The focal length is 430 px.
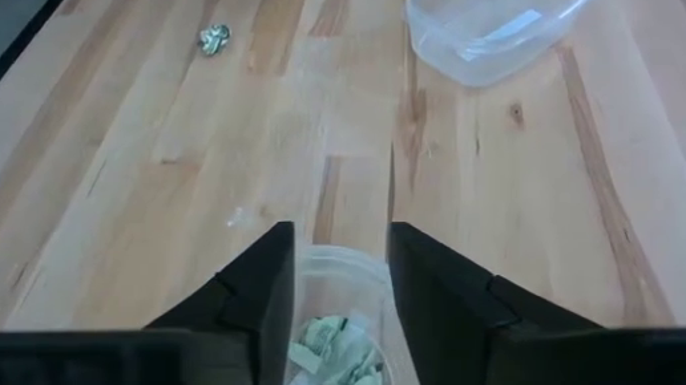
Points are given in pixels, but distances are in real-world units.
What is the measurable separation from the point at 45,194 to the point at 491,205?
0.304 meters

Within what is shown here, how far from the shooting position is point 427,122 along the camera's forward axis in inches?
12.03

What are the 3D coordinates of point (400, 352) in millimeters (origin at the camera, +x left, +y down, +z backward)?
(-29, 81, -225)

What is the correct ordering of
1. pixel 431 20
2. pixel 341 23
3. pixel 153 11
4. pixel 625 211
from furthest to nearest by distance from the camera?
pixel 153 11 > pixel 341 23 > pixel 431 20 > pixel 625 211

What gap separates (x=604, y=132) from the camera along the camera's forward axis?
290 mm

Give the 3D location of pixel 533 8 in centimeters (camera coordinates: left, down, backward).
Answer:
(-15.7, -15.3, -36.3)

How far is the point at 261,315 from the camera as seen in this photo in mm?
62

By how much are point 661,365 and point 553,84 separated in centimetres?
31.8

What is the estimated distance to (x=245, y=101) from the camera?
1.086ft

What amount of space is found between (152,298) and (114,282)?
0.093ft

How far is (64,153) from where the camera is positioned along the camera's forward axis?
1.035 feet

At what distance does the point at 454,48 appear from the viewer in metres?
0.337

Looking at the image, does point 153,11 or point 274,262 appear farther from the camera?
point 153,11

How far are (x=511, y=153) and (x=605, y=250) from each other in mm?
77

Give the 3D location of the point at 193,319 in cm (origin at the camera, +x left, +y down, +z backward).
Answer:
(2.1, 1.8, -6.0)

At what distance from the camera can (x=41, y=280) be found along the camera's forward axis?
10.20 inches

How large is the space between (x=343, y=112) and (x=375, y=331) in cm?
15.8

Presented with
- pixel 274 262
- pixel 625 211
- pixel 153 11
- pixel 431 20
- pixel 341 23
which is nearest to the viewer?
pixel 274 262

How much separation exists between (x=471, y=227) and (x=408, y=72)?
137 mm

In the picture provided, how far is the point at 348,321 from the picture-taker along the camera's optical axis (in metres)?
0.231

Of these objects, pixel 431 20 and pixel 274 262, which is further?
pixel 431 20

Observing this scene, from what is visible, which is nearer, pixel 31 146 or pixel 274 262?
pixel 274 262

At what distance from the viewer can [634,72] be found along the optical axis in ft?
1.040
